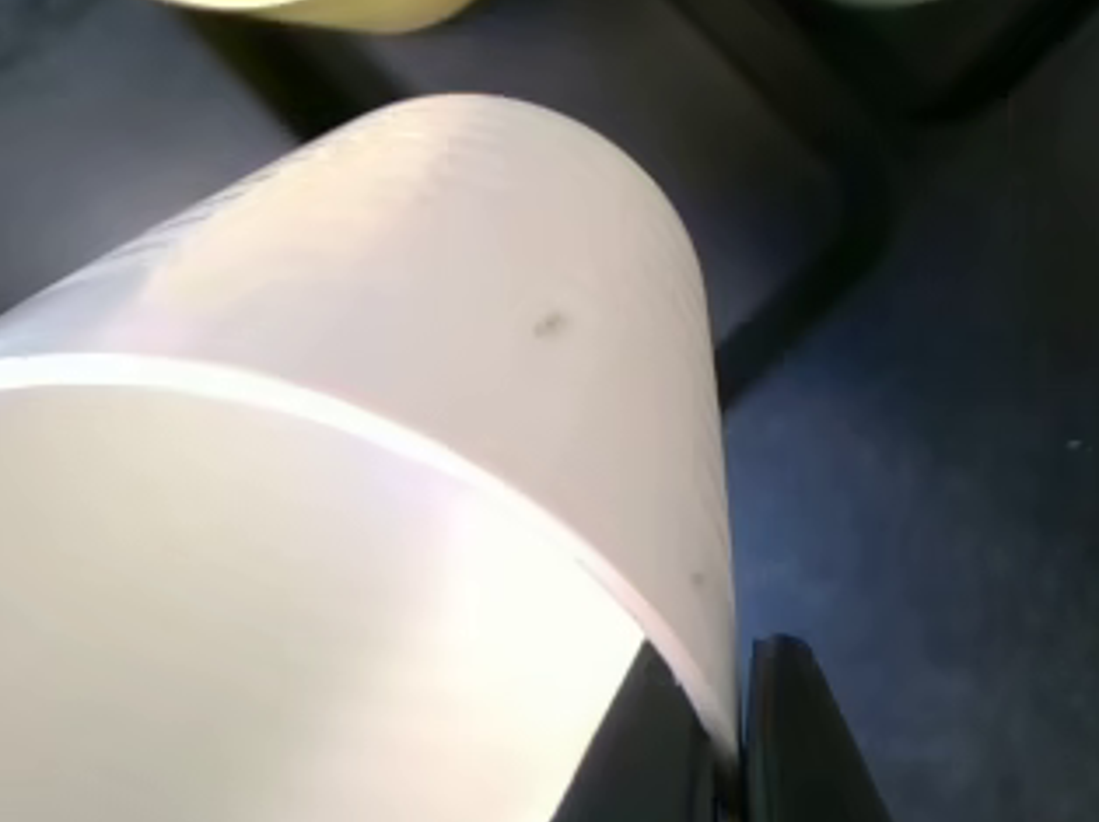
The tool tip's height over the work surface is 18.2 centimeters.
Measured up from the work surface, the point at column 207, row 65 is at 0.0 centimeters.
